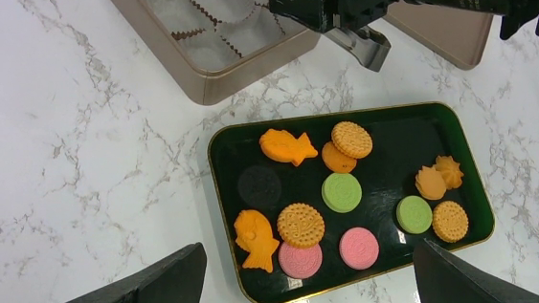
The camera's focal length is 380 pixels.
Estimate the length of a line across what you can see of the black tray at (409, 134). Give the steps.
Actual span ≈ 18.2 cm
Opposite edges: (332, 114), (372, 276)
Span in pixels = √((372 - 332)² + (276 - 114)²) = 167 px
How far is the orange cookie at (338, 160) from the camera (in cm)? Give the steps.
Actual span ≈ 3.9 cm
Opposite edges: (322, 149), (351, 170)
Span in pixels = √((351 - 322)² + (170 - 149)²) = 36 px
Depth = focal length · actual span / span in pixels = 380 · 3.9 / 36 = 41.2 cm
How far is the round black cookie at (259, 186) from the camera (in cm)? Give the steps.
Actual span ≈ 4.3 cm
Opposite edges: (237, 186), (280, 186)
Span in pixels = 280 - 237 = 43 px
Depth = focal length · actual span / span in pixels = 380 · 4.3 / 43 = 38.0 cm
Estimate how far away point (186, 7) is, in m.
0.390
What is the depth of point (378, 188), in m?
0.431
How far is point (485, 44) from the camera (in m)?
0.561
